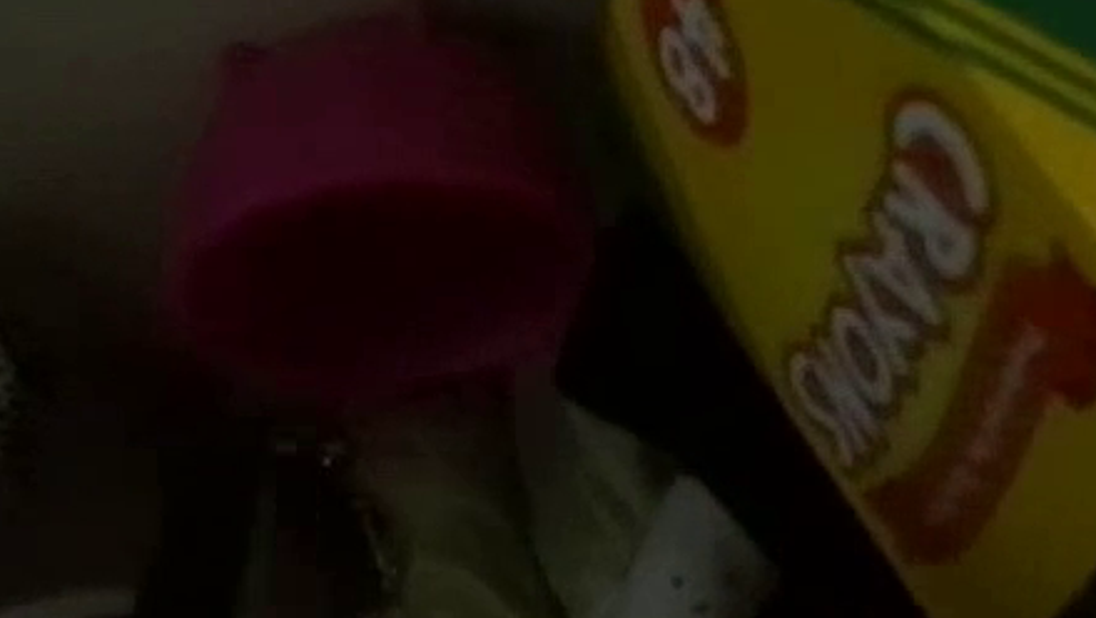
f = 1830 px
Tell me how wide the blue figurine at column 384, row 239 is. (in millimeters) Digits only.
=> not in this picture
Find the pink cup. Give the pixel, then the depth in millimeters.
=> column 384, row 203, 246 mm
